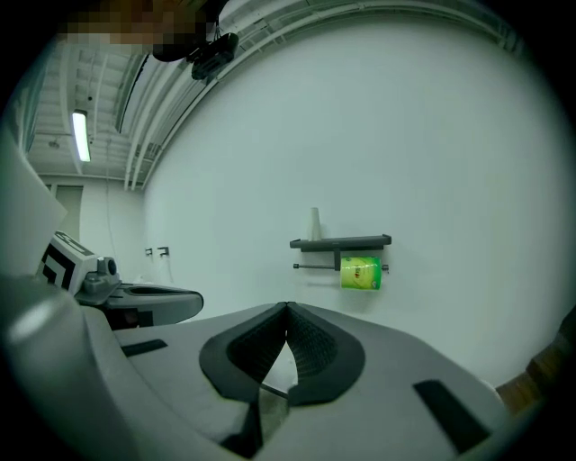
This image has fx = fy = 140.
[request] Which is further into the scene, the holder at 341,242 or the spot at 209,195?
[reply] The spot at 209,195
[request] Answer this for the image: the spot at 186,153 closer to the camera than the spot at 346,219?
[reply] No
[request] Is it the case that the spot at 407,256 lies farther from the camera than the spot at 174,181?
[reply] No
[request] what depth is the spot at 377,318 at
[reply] 37.2 centimeters
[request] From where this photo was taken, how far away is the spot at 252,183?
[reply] 58.8 centimeters
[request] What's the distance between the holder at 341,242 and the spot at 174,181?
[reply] 161.3 centimeters
